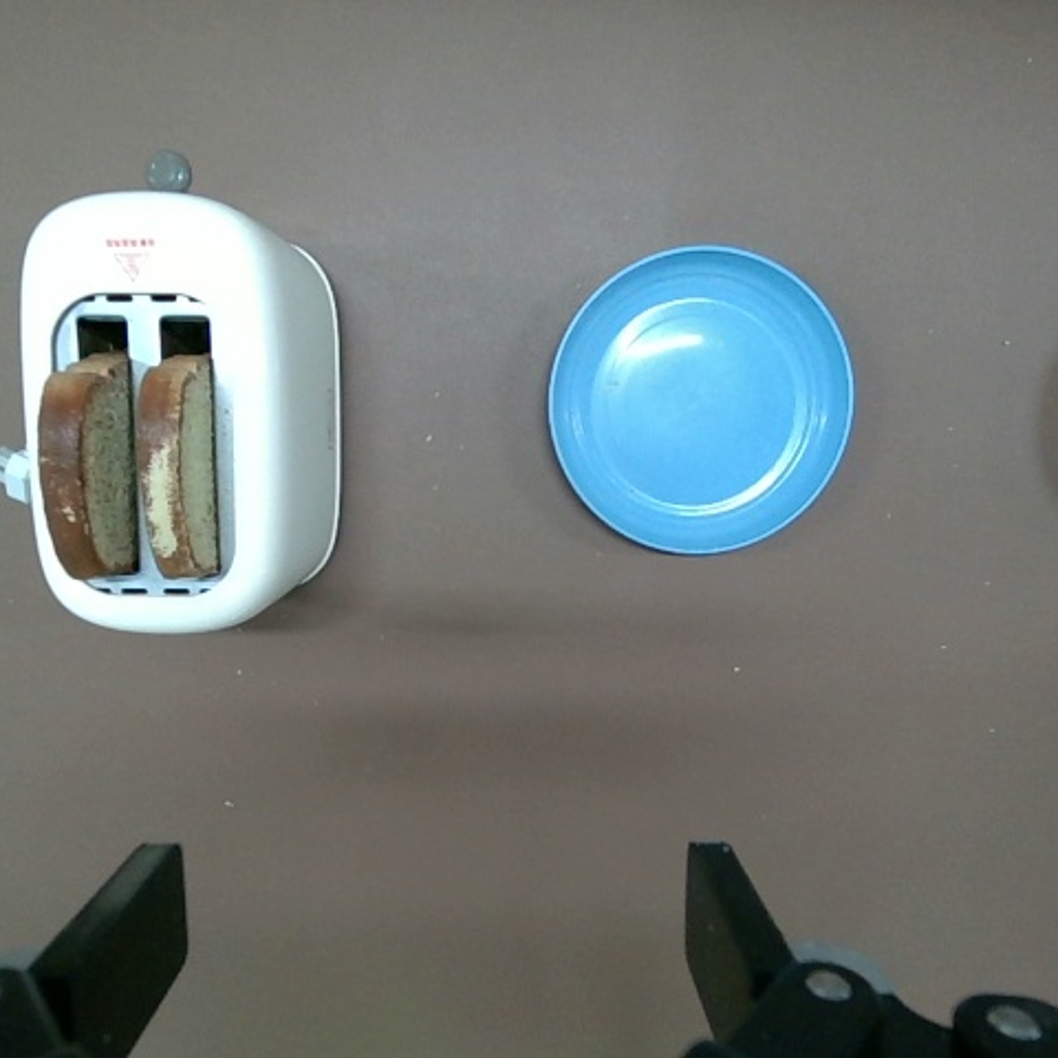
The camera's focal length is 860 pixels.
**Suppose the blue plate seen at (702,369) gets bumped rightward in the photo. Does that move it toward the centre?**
No

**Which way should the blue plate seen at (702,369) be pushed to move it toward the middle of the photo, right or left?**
Left

